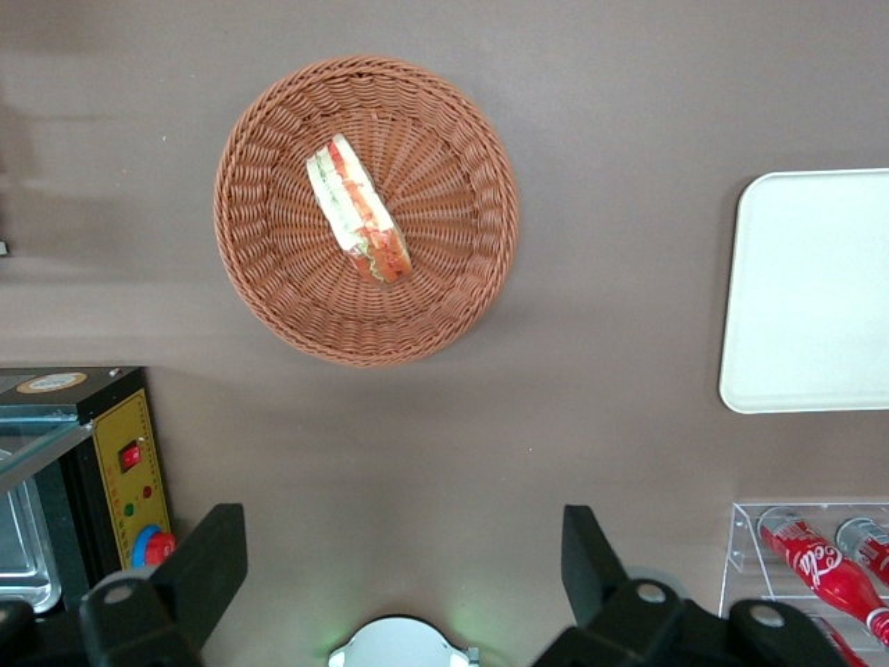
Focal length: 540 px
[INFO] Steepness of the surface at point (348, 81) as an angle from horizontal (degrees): 60°
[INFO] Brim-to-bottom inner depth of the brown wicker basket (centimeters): 5 cm
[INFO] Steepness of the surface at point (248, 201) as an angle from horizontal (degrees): 60°
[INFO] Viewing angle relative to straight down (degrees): 15°
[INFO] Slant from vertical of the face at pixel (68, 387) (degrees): 0°
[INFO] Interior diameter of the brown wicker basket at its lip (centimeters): 27 cm
